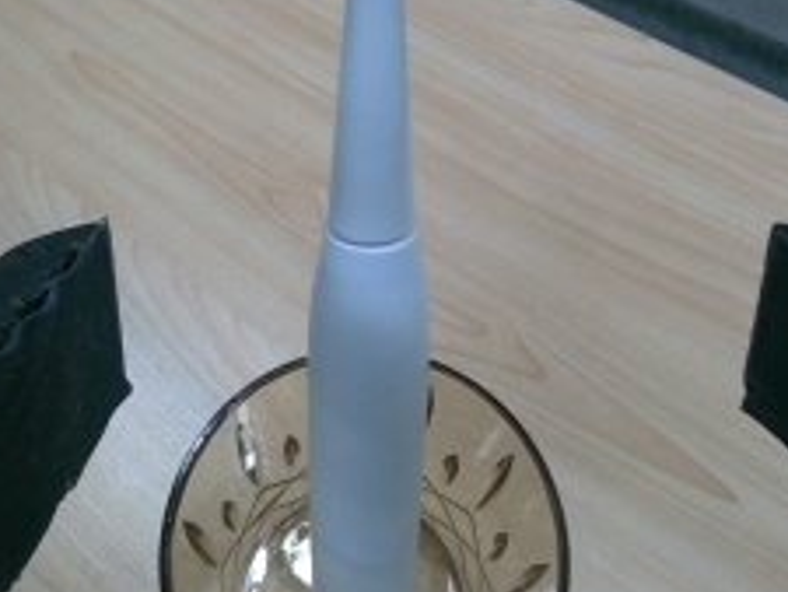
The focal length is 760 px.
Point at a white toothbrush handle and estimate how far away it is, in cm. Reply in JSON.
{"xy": [369, 313], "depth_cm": 13.0}
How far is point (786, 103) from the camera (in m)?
0.349
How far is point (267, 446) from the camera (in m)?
0.171
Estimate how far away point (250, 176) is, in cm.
31.5
